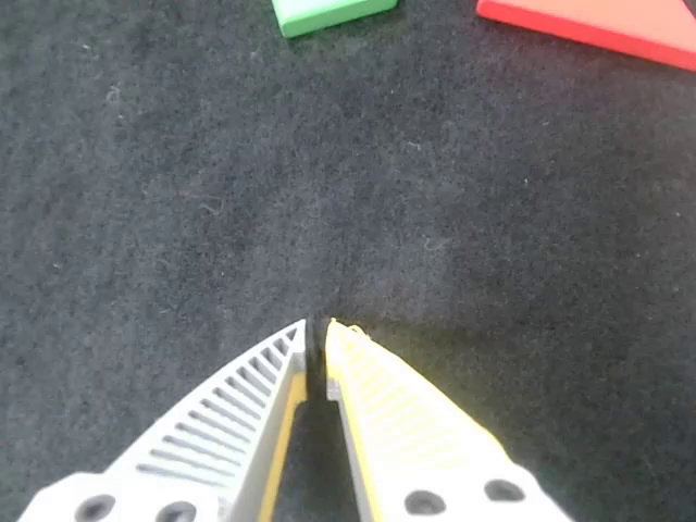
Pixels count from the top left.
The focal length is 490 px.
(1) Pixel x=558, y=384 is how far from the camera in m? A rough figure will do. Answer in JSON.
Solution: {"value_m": 0.15}
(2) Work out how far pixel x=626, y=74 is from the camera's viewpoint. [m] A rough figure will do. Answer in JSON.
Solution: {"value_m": 0.15}
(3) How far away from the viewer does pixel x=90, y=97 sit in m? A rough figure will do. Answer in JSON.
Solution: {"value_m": 0.16}
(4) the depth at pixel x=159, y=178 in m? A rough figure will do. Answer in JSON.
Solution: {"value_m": 0.16}
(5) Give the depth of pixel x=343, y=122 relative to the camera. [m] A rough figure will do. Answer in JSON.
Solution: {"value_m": 0.16}
